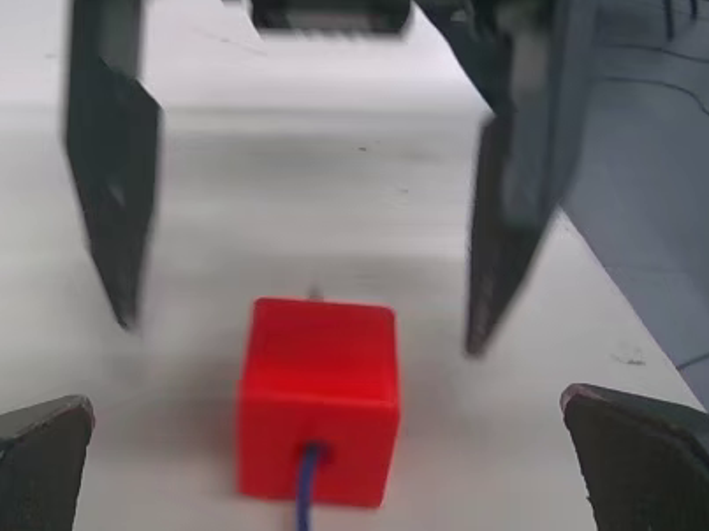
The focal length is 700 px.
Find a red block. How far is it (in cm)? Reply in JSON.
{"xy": [321, 385], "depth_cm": 12.3}
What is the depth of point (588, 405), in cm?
9.6
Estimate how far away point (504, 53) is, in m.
0.131
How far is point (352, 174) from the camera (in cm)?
24.7
